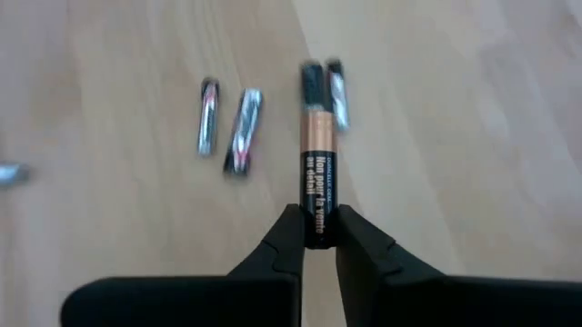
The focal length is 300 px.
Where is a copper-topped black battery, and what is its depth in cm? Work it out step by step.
Pixel: (318, 123)
Edges: (301, 155), (336, 155)
Span in pixels = 336 - 301 = 35 px
True span: about 1.2 cm
Distance from the camera = focal length * true span / span in pixels = 300 * 1.2 / 35 = 10.3 cm
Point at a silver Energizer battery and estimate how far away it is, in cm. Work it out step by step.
Pixel: (211, 89)
Edges: (206, 156), (211, 78)
Span in pixels = sqrt((211 - 206)^2 + (156 - 78)^2) = 78 px
True span: about 4.8 cm
Distance from the camera = focal length * true span / span in pixels = 300 * 4.8 / 78 = 18.5 cm
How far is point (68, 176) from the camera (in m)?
0.167
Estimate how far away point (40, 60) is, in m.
0.180
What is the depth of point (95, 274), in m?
0.158
